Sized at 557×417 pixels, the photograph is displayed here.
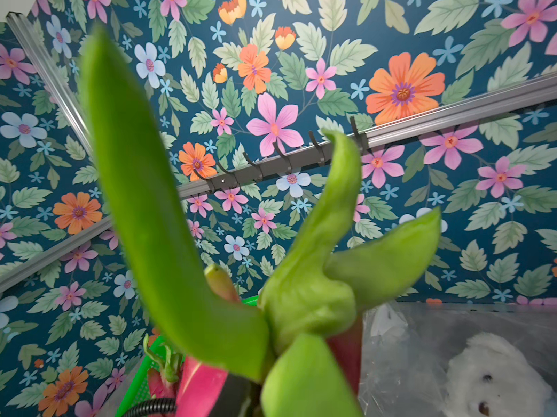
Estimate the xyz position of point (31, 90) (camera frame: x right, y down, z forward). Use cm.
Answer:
(-66.5, -29.6, 59.7)

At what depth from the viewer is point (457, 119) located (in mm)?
376

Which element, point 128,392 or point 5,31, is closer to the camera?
point 128,392

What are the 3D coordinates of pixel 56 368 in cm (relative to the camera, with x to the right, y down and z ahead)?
(-58.3, 39.1, 60.2)

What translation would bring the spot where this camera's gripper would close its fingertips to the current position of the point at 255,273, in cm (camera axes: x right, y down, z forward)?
(-7.3, 14.6, 65.7)

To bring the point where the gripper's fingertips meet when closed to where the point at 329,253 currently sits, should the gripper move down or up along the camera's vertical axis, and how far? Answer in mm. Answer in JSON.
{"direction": "up", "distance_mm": 34}

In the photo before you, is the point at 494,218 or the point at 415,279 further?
the point at 494,218

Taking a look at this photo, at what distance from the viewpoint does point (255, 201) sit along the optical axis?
2.037 ft

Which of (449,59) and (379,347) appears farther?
(449,59)

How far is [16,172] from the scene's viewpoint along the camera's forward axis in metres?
0.56

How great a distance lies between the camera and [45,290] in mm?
596

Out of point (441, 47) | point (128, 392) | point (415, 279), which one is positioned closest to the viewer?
point (128, 392)

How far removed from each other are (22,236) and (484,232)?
3.412 feet

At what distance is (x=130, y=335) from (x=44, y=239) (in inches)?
15.07

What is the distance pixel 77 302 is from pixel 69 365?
150 millimetres

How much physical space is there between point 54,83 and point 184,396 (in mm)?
895

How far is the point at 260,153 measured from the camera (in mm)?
548

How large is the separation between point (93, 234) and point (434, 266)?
90.1 cm

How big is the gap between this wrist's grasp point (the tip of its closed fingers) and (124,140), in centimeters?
8.4

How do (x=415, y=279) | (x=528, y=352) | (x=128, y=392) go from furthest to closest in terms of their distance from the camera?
1. (x=528, y=352)
2. (x=415, y=279)
3. (x=128, y=392)

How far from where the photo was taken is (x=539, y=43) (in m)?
0.33

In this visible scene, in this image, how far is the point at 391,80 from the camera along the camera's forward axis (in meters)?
0.41

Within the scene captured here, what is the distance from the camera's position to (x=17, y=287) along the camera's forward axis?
1.811 feet

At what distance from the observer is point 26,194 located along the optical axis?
1.893 ft

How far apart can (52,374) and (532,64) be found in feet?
3.76

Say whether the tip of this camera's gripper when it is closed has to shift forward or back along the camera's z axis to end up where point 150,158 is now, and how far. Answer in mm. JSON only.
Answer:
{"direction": "back", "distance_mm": 46}

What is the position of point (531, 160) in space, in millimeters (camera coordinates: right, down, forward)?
(407, -73, 388)
